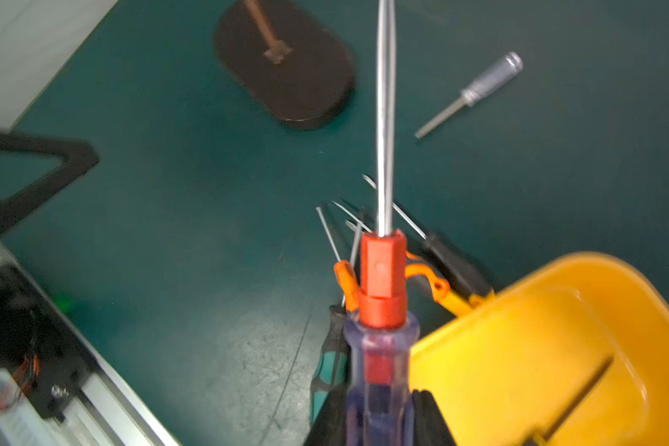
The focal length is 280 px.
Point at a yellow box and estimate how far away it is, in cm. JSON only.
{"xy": [649, 445], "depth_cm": 24.0}
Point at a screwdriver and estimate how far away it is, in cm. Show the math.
Position in the image: (509, 65)
Edges: (419, 139), (519, 57)
Apparent size = sqrt((519 - 419)^2 + (139 - 57)^2) = 129 px
Physical size: about 15.7 cm
Depth = focal length * physical size / apparent size = 280 * 15.7 / 129 = 34.1 cm
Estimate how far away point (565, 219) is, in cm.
30.5
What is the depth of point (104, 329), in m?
0.343
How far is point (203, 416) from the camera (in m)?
0.304
